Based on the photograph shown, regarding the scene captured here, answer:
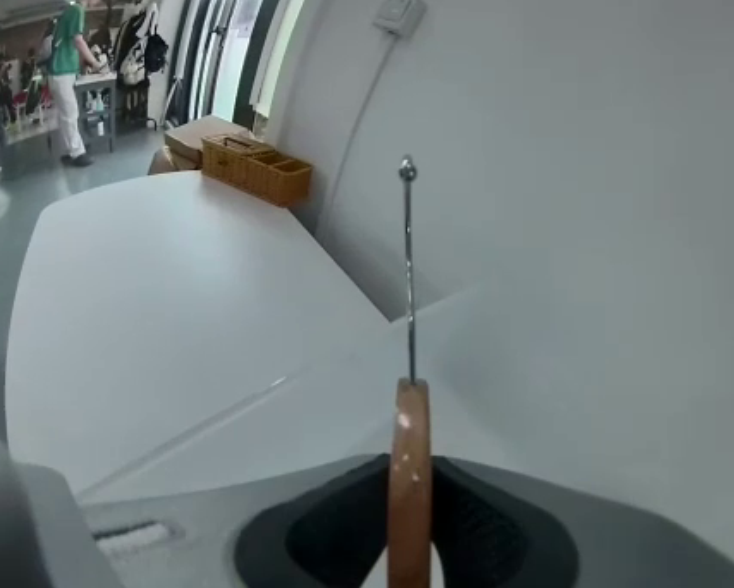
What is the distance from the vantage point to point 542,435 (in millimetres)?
445

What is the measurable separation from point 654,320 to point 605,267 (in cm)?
12.4

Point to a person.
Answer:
(67, 54)

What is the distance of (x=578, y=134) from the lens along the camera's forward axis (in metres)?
0.291

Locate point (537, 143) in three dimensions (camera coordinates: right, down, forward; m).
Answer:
(0.261, -0.254, 0.340)

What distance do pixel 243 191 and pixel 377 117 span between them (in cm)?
39.3

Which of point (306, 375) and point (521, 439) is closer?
point (306, 375)

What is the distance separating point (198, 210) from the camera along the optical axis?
0.578 m

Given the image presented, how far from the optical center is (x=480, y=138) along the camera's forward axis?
402 mm

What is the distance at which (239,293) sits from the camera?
0.449 metres

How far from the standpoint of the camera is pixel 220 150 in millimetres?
632

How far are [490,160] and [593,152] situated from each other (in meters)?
0.171

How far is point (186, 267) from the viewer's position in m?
0.453

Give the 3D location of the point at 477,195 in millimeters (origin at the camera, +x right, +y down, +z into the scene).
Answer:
(194, -186, 437)

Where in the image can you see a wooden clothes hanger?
(409, 492)

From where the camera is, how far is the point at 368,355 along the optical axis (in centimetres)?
43.5

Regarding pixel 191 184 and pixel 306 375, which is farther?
pixel 191 184

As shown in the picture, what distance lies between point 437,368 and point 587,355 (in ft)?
0.960

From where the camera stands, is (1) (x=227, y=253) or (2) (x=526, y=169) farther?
(1) (x=227, y=253)
